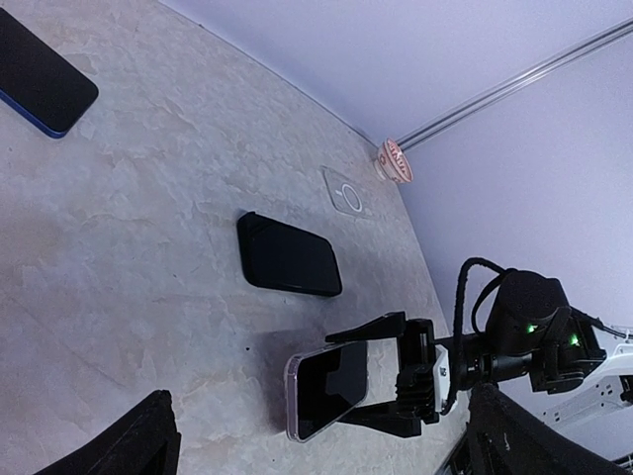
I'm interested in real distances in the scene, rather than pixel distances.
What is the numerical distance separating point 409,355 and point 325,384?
3.29 inches

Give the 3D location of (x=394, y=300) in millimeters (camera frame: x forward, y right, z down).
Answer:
(569, 128, 104)

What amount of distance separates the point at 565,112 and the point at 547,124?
0.064 m

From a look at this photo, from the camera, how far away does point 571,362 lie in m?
0.264

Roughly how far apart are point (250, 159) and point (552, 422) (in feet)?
2.650

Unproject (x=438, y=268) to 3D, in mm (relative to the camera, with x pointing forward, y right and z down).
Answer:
(870, 314, 79)

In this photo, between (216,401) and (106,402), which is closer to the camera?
(106,402)

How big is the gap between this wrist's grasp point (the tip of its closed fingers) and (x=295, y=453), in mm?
220

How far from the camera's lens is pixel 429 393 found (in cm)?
22.7

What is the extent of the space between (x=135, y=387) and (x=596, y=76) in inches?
43.58

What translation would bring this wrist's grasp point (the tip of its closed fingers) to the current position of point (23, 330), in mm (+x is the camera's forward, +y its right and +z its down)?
(50, -168, 1)

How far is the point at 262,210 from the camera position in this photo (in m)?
0.380

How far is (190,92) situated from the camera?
0.356 meters

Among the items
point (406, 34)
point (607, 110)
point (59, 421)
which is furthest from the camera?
point (607, 110)

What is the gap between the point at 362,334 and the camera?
31.5cm

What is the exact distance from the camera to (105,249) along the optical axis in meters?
0.211

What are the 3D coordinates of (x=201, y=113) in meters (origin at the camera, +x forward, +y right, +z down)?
(0.360, -0.130, -0.140)

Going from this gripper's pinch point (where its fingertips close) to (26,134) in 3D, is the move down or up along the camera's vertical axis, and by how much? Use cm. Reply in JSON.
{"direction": "up", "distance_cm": 12.5}

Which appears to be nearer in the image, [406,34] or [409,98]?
[406,34]

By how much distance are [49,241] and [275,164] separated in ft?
1.005

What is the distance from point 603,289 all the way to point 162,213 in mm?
873

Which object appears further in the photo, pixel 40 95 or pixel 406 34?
pixel 406 34

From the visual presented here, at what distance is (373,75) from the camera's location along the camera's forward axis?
68.4 cm

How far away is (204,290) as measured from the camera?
27.1cm

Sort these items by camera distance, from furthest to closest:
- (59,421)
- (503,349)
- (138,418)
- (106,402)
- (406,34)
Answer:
(406,34) > (503,349) > (106,402) > (59,421) > (138,418)

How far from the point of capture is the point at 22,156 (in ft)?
0.574

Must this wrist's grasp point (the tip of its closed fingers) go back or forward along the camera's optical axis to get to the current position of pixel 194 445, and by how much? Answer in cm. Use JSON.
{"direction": "forward", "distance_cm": 10.6}
